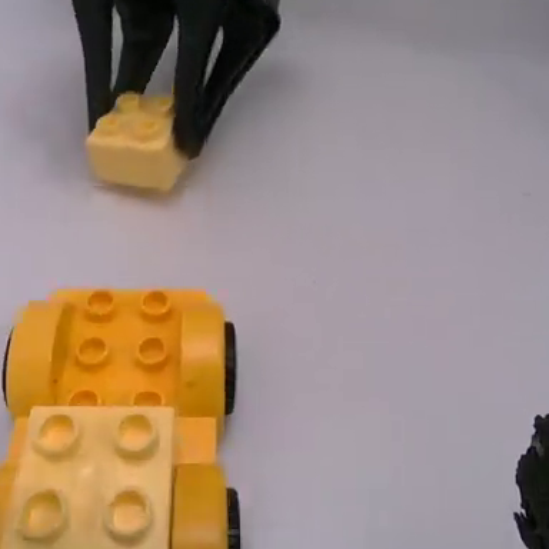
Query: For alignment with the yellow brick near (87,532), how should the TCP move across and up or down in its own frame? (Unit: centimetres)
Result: Left by 3.0 centimetres / down by 2.0 centimetres
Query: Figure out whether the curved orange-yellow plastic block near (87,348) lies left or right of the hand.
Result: Left
